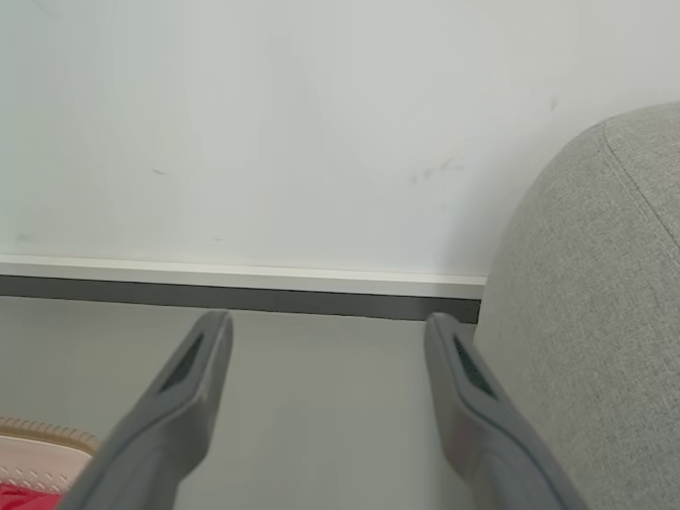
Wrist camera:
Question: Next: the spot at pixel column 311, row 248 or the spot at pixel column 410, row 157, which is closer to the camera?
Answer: the spot at pixel column 410, row 157

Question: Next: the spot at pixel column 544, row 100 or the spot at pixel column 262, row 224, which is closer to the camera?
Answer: the spot at pixel column 544, row 100

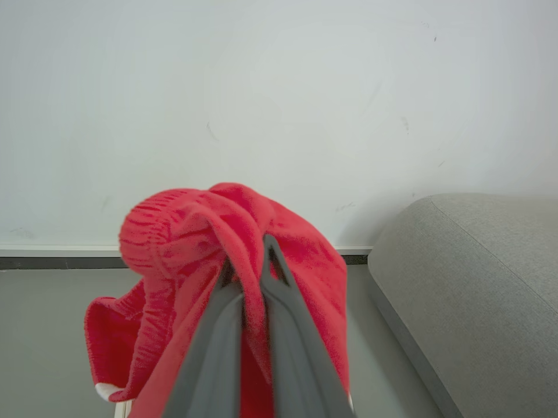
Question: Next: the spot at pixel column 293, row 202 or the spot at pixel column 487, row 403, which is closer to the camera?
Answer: the spot at pixel column 487, row 403

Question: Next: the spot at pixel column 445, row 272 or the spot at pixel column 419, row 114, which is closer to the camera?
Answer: the spot at pixel column 445, row 272

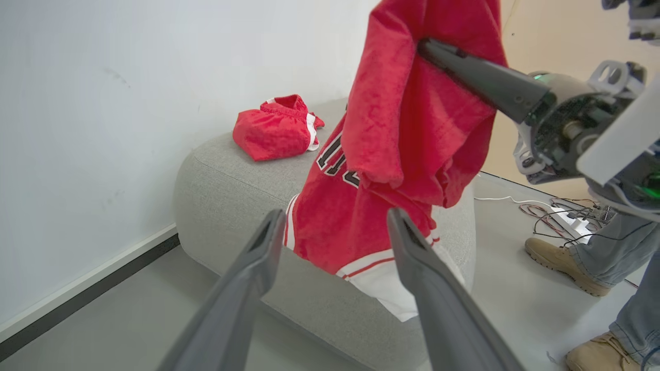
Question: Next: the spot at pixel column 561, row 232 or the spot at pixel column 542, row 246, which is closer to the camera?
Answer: the spot at pixel column 542, row 246

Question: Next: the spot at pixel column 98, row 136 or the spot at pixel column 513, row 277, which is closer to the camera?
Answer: the spot at pixel column 98, row 136

